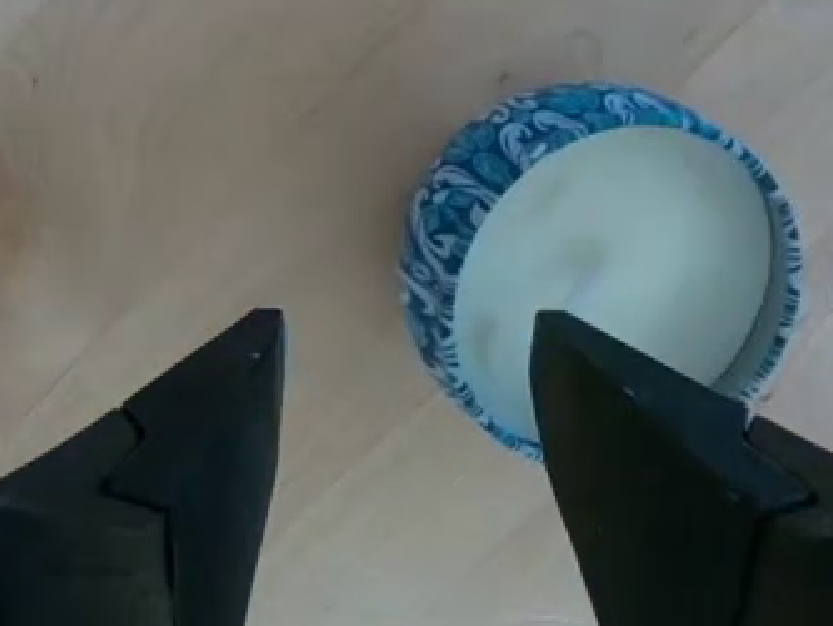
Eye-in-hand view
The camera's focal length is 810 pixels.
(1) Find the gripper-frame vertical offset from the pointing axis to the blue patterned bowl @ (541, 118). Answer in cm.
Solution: Up by 2.5 cm
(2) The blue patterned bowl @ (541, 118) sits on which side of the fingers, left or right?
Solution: Right
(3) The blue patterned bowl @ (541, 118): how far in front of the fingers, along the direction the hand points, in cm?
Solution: Around 2.4 cm
